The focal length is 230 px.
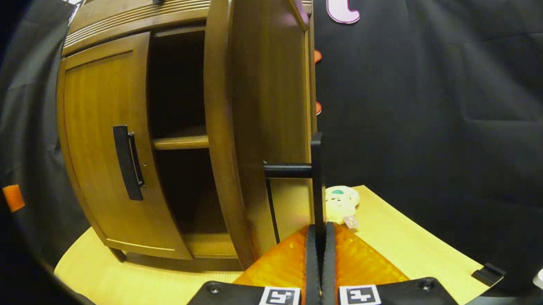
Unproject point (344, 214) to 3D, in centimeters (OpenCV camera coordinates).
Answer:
(23.9, 24.4, 70.0)

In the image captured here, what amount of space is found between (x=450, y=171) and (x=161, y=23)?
3.758ft

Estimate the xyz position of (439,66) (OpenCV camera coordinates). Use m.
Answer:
(0.733, -0.428, 0.701)

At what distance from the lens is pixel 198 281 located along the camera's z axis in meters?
0.460

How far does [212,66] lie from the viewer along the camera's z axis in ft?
0.424

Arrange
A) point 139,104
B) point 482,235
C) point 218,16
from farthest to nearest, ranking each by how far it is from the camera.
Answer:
point 482,235
point 139,104
point 218,16

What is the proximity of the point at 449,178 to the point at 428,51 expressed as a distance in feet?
2.277

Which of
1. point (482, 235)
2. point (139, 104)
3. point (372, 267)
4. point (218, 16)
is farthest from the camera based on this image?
point (482, 235)

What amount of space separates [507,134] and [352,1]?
3.092 ft

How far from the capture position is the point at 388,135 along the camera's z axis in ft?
3.061

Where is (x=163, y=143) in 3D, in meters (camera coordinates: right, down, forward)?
(-0.201, -0.014, 0.376)

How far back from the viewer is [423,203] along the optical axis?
0.920 metres

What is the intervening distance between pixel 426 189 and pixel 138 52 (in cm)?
123.7

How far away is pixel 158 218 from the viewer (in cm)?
40.5

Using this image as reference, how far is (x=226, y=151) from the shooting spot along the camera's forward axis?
0.142m

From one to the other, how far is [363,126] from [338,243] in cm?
92.3

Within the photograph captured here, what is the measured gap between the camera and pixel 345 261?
0.088 meters

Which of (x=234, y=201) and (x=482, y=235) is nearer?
(x=234, y=201)

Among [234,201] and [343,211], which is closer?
[234,201]

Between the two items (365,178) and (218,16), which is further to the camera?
(365,178)

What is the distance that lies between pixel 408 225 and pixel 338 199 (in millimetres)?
271

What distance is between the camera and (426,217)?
90.3 centimetres

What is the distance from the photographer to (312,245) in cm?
10.7
